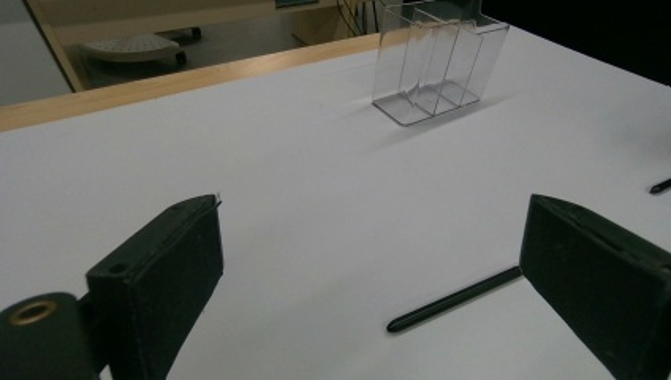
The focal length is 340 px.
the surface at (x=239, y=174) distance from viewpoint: 12 inches
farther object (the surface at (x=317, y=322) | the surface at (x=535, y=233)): the surface at (x=317, y=322)
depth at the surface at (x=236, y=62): 19 inches
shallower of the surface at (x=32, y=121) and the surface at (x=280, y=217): the surface at (x=280, y=217)
